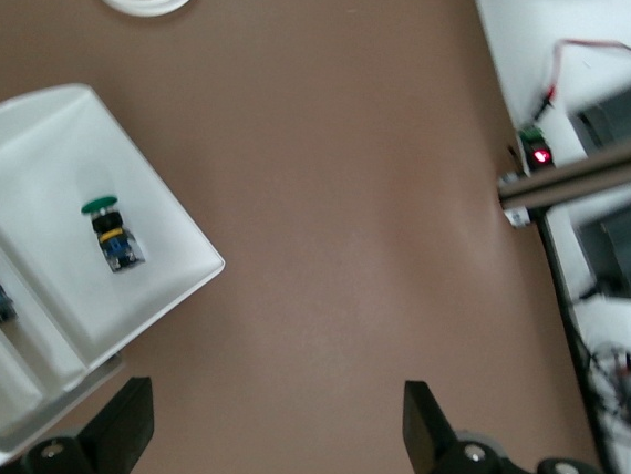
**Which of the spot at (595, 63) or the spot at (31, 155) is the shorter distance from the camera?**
the spot at (31, 155)

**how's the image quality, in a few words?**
a bit soft and blurry

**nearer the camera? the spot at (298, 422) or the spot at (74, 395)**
the spot at (74, 395)

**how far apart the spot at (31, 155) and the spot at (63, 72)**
153mm

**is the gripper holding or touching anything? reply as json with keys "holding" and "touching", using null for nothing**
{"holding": null, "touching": null}

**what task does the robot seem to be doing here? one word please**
sorting

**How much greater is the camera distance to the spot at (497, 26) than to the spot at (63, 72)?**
93mm

